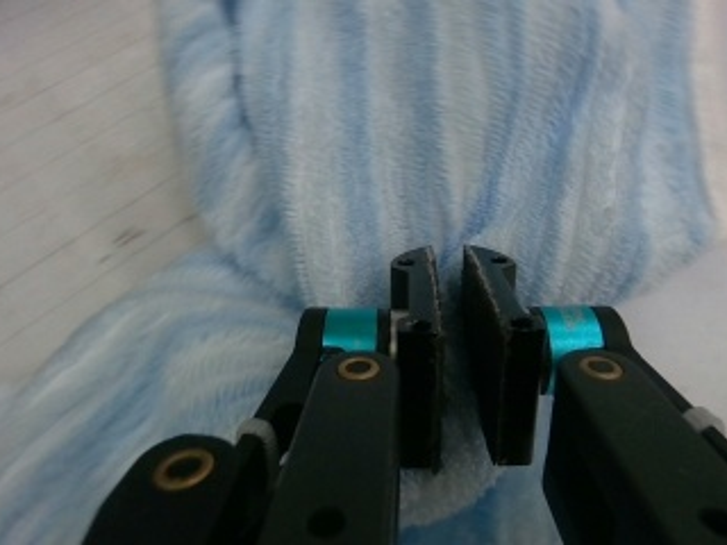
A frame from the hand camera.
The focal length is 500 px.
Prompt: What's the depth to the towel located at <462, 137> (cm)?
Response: Around 13.1cm

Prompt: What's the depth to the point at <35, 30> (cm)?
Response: Around 22.6cm

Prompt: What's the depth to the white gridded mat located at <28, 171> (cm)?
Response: Around 18.2cm

